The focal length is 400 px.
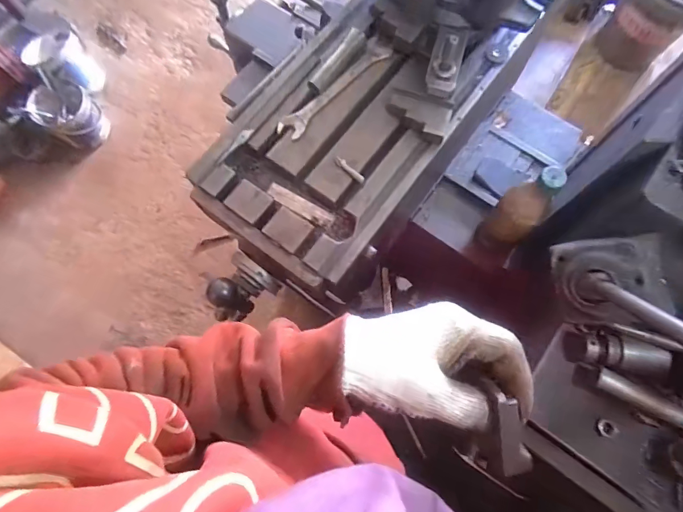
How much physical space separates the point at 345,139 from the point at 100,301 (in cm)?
132.2

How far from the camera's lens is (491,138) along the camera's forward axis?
71.7cm

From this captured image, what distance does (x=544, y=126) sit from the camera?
73.2cm

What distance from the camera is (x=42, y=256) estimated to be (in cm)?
140.4

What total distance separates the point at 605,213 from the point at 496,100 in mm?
377

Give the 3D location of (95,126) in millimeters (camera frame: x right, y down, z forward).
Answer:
(-879, -464, 1460)

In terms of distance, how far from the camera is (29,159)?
143.0 centimetres

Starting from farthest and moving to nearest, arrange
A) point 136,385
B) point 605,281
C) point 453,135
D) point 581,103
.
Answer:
1. point 581,103
2. point 453,135
3. point 605,281
4. point 136,385

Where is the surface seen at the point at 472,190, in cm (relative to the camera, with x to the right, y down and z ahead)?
(23.2, -11.6, 69.7)

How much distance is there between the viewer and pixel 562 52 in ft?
4.933

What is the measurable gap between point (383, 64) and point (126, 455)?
0.540 metres

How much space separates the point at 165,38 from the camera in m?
1.628

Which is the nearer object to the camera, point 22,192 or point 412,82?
point 412,82

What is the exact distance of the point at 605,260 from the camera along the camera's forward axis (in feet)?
1.258

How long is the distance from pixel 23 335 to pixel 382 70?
58.99 inches

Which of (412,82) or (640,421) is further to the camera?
(412,82)

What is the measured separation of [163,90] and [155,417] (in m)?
1.624

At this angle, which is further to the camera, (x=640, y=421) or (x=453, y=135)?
(x=453, y=135)

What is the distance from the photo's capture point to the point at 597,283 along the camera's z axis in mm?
385

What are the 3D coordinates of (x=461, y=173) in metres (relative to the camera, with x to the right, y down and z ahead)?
(0.213, -0.146, 0.698)

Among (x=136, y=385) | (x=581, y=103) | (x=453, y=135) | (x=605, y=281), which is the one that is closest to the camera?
(x=136, y=385)

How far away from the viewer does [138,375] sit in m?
0.274

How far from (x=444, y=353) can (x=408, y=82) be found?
0.406 metres
